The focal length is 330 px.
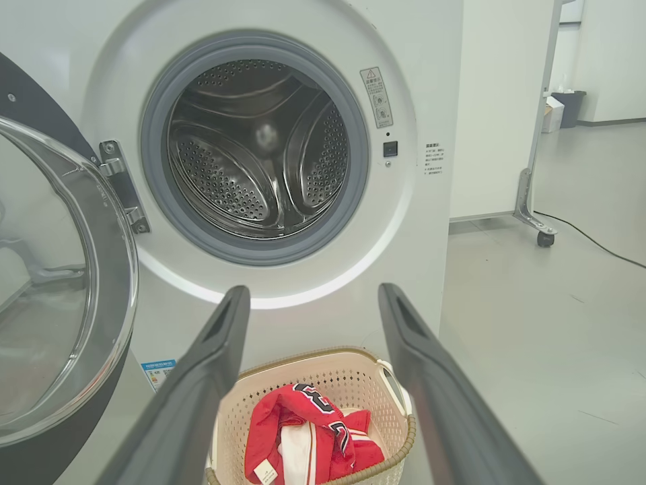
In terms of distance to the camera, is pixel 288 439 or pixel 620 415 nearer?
pixel 288 439

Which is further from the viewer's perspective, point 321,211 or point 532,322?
point 532,322

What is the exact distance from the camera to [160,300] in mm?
556

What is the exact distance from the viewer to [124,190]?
48.6 centimetres

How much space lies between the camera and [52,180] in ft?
1.079

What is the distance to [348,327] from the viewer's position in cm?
65.7

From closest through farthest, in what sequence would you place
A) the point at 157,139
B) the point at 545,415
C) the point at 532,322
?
the point at 157,139, the point at 545,415, the point at 532,322

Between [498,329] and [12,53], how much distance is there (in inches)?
44.69

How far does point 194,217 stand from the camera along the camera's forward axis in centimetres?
53.1

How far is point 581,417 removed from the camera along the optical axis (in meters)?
0.677

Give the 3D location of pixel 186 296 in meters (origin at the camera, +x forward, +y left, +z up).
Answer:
(0.565, 0.241, -0.096)

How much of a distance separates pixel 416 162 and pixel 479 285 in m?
0.767

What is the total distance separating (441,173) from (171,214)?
43.1 cm

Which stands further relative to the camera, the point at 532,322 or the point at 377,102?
the point at 532,322

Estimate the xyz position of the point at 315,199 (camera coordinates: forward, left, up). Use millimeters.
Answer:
(563, 13, 72)

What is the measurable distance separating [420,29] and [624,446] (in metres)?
0.845

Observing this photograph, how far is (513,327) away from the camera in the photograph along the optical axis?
931 millimetres

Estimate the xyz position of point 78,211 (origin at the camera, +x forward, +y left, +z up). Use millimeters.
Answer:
(336, 260, 33)

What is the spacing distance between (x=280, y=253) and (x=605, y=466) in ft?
2.348

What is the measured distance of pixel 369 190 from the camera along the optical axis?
1.788ft

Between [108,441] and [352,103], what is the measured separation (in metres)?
0.680

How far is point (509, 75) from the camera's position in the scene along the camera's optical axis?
43.65 inches

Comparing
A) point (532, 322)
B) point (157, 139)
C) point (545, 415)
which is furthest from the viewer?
point (532, 322)
